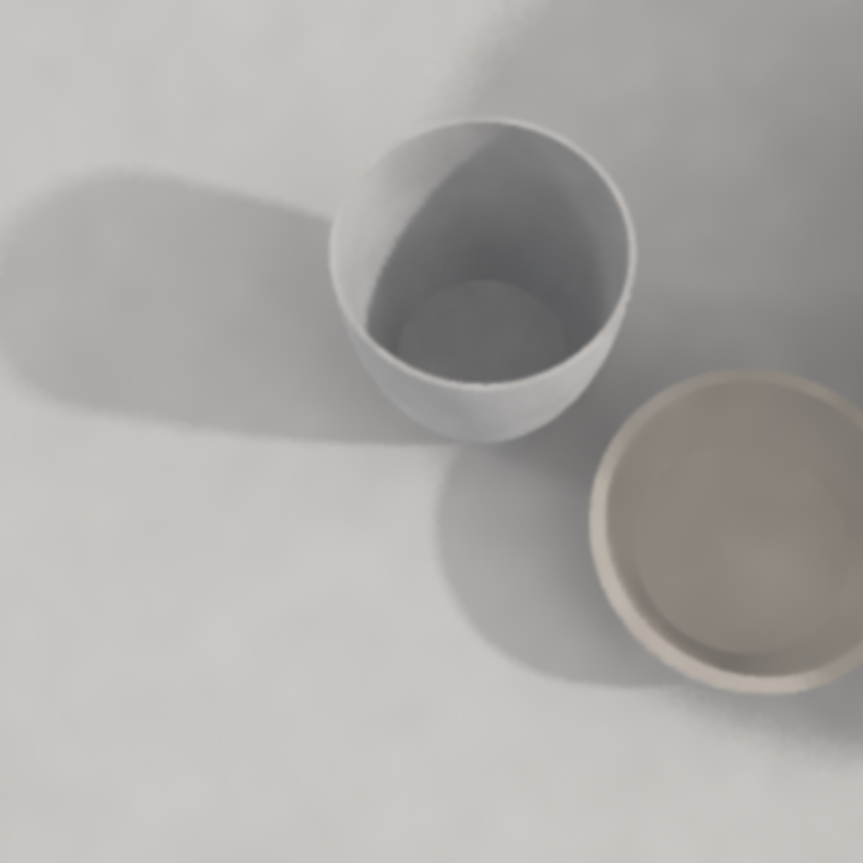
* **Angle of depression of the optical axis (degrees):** 70°
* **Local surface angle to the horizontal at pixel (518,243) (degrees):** 75°
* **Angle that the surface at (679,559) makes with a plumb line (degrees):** 90°
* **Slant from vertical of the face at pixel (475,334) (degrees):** 90°
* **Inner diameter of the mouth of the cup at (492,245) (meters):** 0.07m
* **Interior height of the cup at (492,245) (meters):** 0.06m
